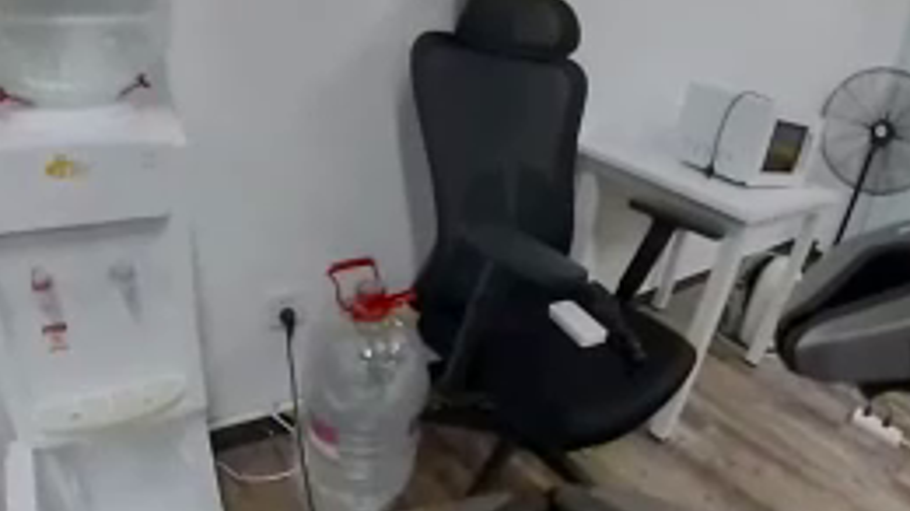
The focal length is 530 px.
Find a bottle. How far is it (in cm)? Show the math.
Position in the image: (369, 365)
Opposite edges: (311, 382), (424, 402)
Span in the image = sqrt((424 - 311)**2 + (402 - 382)**2) = 115 px
Actual span ~ 23.2 cm
Distance from the camera = focal length * actual span / span in the image = 530 * 23.2 / 115 = 106.9 cm
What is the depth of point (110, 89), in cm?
59.8
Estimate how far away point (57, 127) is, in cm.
52.2
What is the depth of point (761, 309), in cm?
212.3
